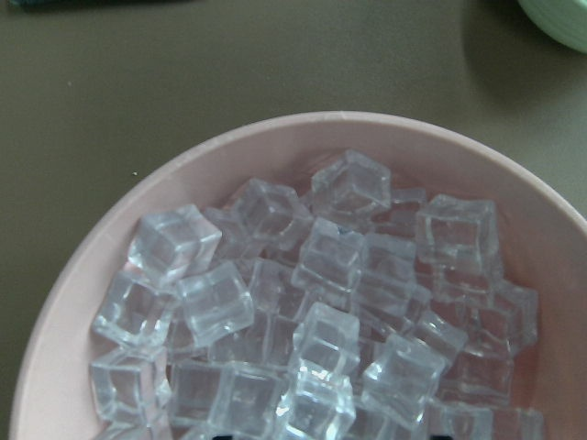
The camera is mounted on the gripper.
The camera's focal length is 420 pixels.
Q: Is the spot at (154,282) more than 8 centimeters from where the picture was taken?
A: Yes
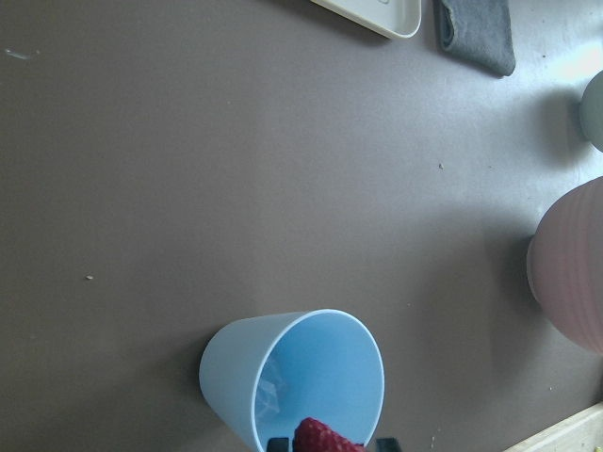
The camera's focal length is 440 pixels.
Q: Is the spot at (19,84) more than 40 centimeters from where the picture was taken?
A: No
